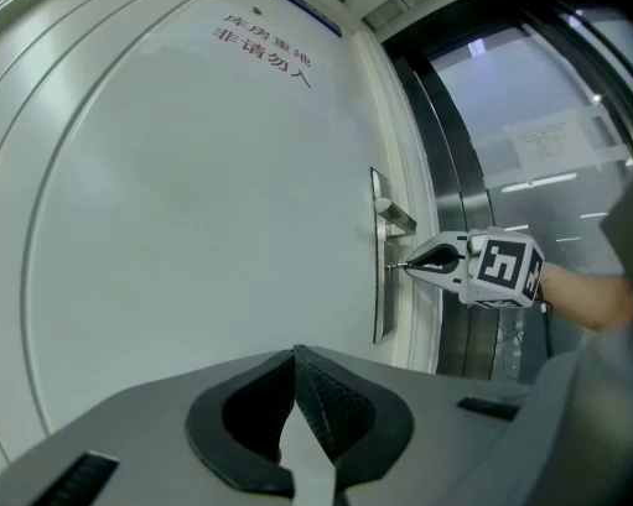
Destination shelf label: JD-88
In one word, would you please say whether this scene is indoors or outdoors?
Indoors
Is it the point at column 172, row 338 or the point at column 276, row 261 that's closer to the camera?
the point at column 172, row 338
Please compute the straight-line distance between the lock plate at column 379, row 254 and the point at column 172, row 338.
12.7 in
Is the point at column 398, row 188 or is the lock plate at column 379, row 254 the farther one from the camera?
the point at column 398, row 188
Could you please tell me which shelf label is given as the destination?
JD-88
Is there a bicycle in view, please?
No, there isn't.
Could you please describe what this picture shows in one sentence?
A hand-held gripper with a black-and-white square marker holds a key at the lock of a white door with red Chinese writing, while another gripper's dark jaws appear in the foreground.
